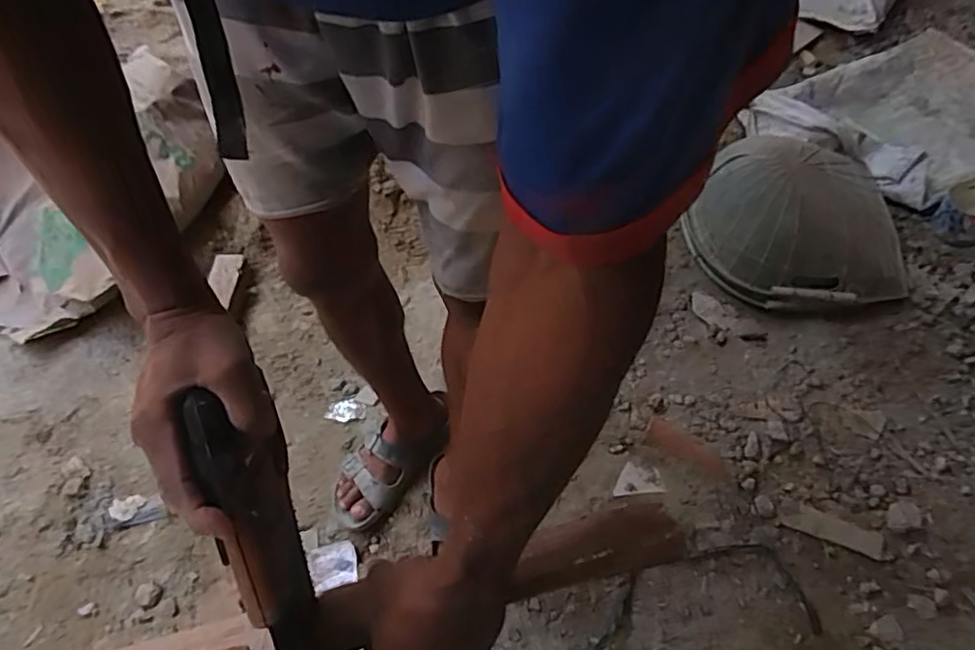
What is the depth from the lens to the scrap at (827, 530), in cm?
95.4
